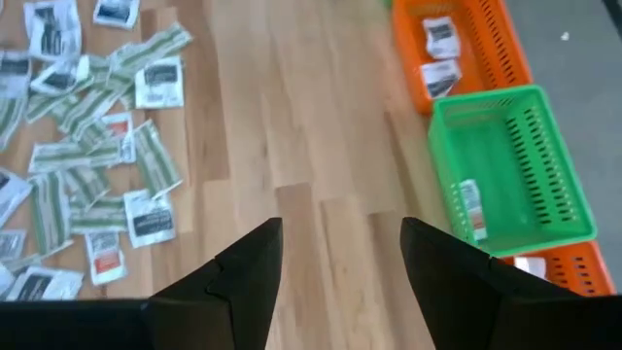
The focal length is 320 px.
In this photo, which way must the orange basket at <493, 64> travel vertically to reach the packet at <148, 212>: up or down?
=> Down.
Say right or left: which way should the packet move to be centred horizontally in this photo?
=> Right.
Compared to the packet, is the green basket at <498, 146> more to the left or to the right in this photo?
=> Right.
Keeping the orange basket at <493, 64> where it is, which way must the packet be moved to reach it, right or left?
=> Right.
